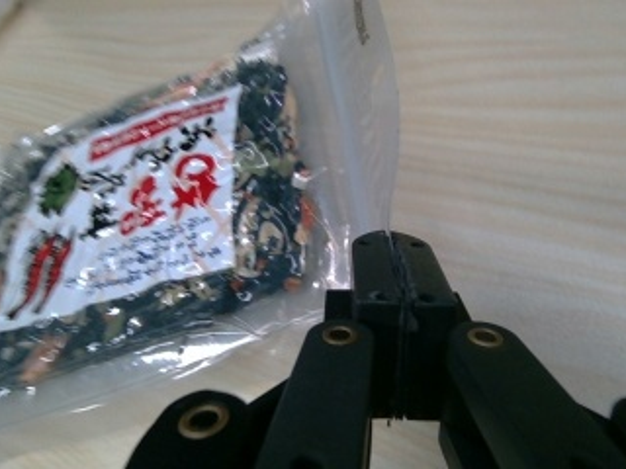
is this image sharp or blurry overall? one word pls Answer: Blurry
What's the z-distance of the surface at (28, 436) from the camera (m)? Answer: 0.173 meters.
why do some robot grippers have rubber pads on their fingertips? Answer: Rubber adds friction and a bit of give, so objects are less likely to slip or get damaged.
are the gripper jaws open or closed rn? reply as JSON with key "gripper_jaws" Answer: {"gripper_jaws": "closed"}
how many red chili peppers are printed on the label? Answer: Two peppers
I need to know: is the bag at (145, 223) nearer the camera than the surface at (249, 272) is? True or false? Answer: False.
